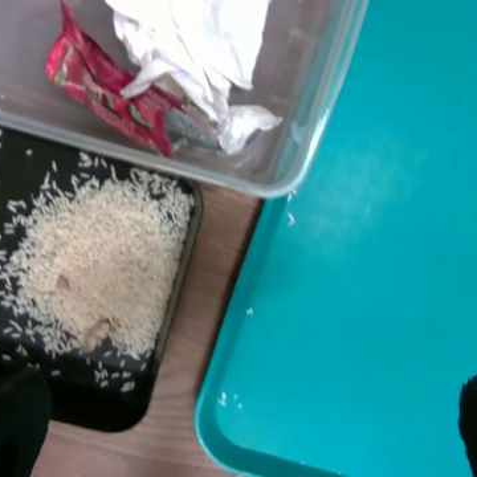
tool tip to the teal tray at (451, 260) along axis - 22.3 cm.
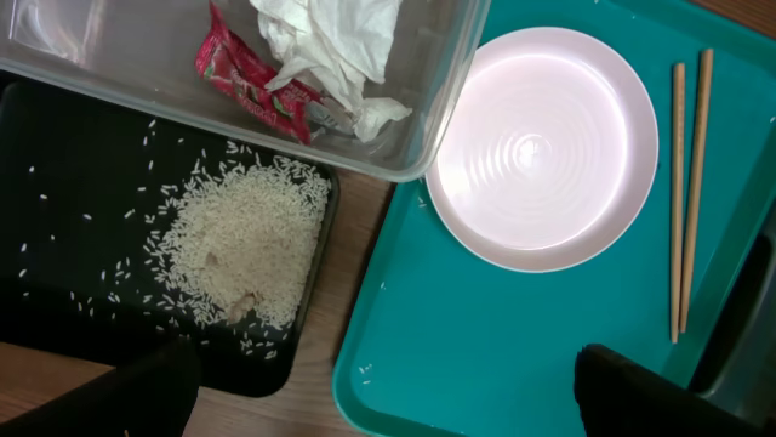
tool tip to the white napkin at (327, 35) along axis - 20.9 cm.
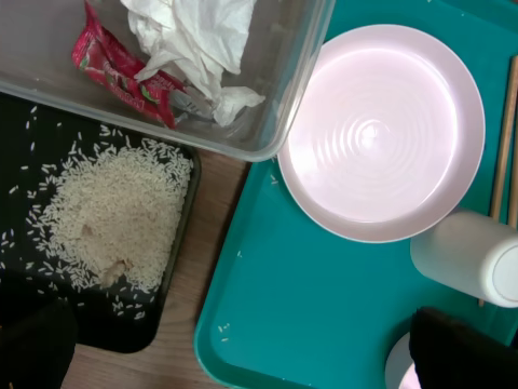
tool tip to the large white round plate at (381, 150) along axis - 23.7 cm.
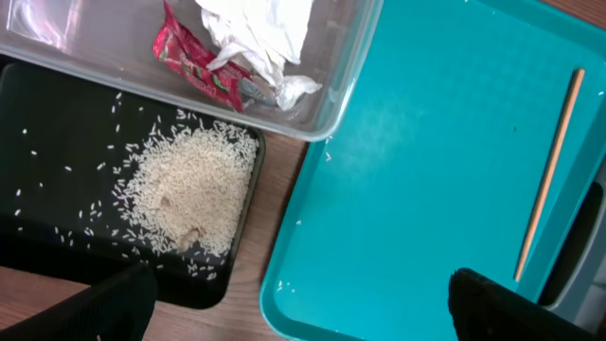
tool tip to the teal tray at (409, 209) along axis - 21.2 cm.
